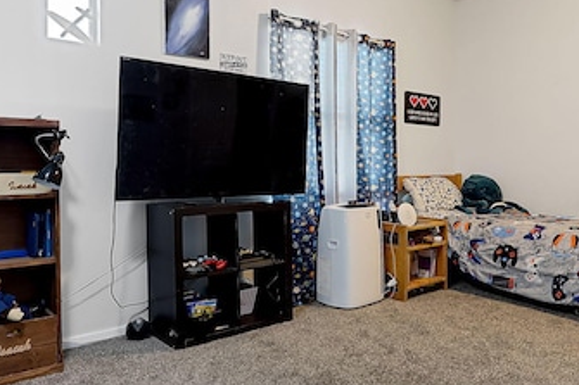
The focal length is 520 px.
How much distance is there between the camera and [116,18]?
304 cm

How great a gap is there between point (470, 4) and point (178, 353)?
4.01m

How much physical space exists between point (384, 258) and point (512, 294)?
96 centimetres

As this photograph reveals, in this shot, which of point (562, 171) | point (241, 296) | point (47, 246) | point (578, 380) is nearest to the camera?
point (578, 380)

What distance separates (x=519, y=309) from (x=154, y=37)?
289cm

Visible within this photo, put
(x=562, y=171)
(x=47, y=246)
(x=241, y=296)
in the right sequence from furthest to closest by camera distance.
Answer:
(x=562, y=171) → (x=241, y=296) → (x=47, y=246)

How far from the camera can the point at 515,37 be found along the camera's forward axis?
175 inches

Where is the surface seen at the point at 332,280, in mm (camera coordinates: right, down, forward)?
(315, 594, 3591)

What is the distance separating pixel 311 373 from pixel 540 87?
10.7 feet

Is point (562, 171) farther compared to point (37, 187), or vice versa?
point (562, 171)

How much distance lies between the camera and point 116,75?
3070mm

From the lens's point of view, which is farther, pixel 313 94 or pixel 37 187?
pixel 313 94

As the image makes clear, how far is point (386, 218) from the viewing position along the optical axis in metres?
4.00

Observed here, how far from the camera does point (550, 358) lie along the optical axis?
2.52 meters

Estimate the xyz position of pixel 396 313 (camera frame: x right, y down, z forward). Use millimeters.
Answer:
(718, 787, 3404)

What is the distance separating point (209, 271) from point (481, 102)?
3112 millimetres

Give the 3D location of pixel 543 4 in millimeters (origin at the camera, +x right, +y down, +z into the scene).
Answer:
(2226, -1648, 4224)

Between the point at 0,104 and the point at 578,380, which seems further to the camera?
the point at 0,104

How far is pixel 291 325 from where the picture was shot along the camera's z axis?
326cm

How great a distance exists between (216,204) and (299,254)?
2.99 ft

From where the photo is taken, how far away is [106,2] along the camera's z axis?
3002mm

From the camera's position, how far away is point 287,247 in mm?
3317

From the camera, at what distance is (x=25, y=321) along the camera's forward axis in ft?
8.48
